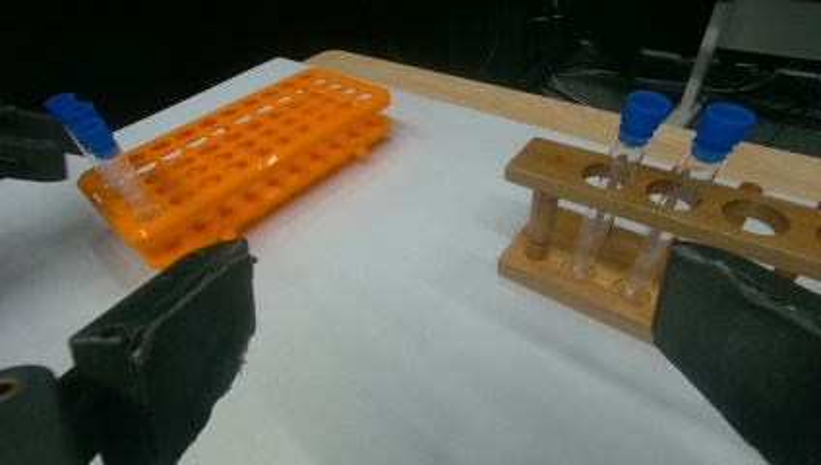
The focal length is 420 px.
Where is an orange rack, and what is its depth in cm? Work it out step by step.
Location: (227, 167)
Edges: (113, 226), (388, 96)
Apparent size = sqrt((388 - 113)^2 + (226 - 96)^2) = 304 px
Physical size ≈ 23.7 cm
Distance = focal length * physical size / apparent size = 420 * 23.7 / 304 = 32.7 cm
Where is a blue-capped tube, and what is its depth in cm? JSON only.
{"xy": [729, 121], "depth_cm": 15.4}
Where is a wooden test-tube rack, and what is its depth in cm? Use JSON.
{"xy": [550, 167], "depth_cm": 21.1}
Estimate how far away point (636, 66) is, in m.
1.498
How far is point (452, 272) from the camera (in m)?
0.280
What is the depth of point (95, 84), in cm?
94.2
